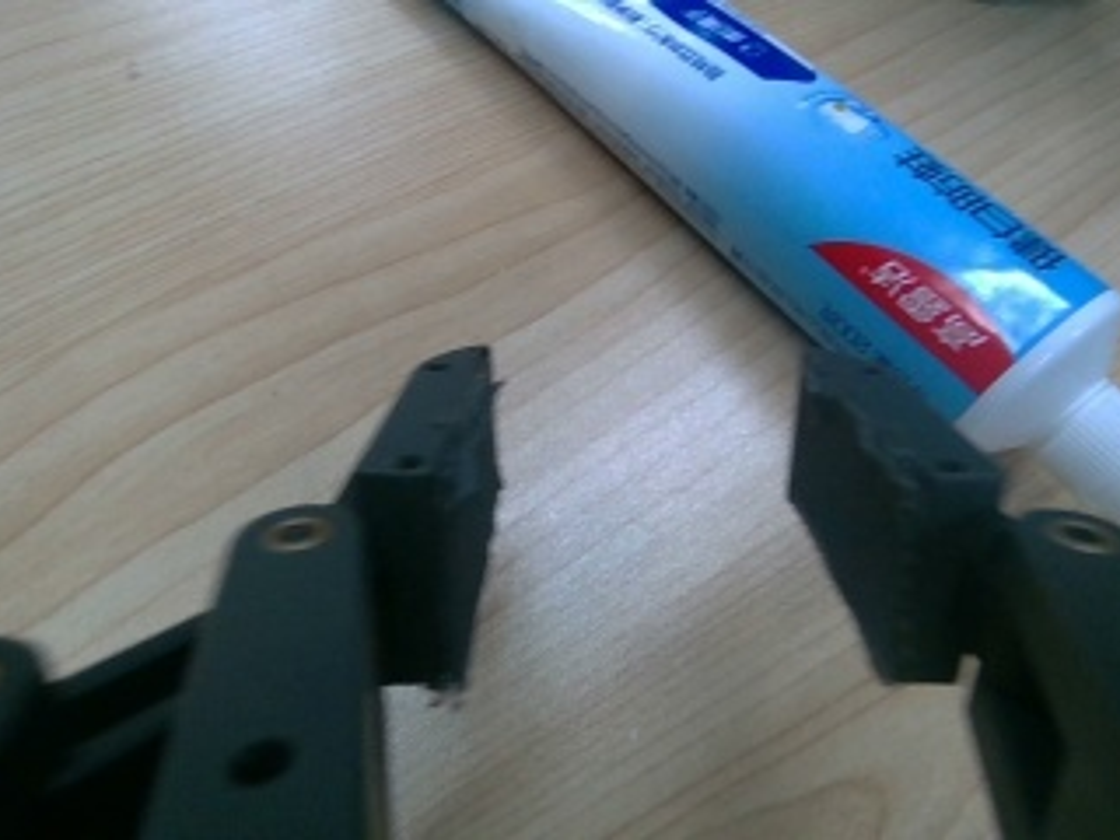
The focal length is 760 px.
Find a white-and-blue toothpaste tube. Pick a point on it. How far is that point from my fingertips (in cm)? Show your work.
Where the fingertips would meet: at (666, 433), depth ≈ 11.2 cm
White-and-blue toothpaste tube: at (922, 281), depth ≈ 12.2 cm
Forward = object depth − fingertip depth = 12.2 − 11.2 = 1.0 cm
Right of the fingertips ≈ 4.2 cm
Down from the fingertips ≈ -2.4 cm
Distance = √(forward² + right² + down²) = √(1.0² + 4.2² + (-2.4)²) = 4.9 cm
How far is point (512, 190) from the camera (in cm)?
16.8
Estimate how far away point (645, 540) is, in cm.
13.5
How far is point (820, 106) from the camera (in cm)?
13.8
